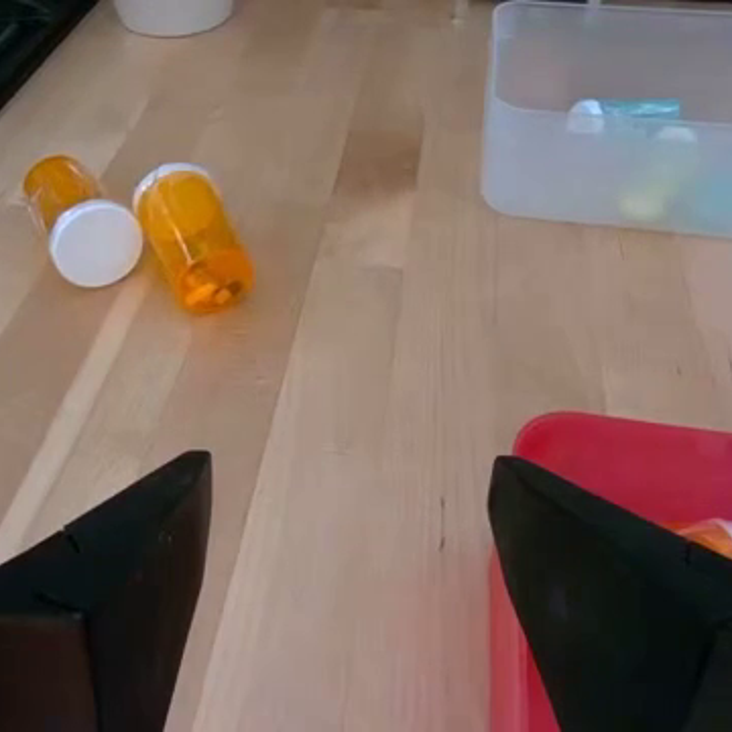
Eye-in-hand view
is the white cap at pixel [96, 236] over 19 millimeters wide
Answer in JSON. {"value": true}
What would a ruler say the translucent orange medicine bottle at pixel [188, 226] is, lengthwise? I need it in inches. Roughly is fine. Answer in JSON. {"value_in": 3}
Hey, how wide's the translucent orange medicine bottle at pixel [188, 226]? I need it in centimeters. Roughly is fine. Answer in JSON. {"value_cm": 4}
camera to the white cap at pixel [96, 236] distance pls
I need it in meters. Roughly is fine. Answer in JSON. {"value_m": 0.32}
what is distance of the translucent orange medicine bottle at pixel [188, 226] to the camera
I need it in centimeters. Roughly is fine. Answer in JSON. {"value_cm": 32}
